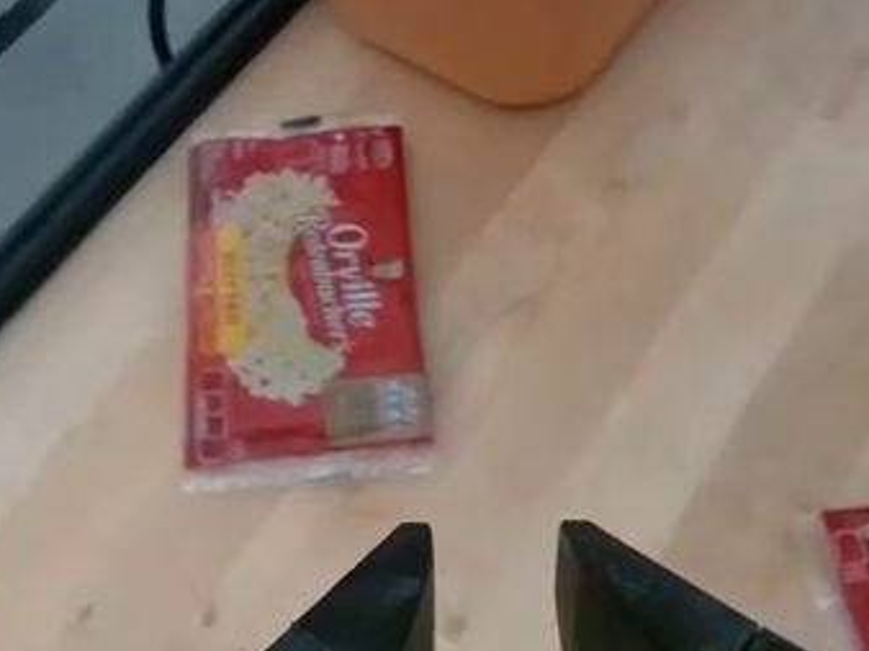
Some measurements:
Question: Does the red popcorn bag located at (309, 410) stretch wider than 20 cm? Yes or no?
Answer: no

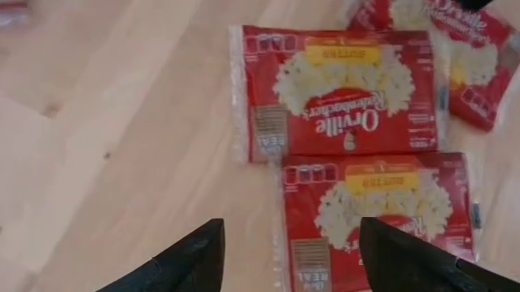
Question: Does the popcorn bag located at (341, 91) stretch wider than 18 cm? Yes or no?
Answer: no

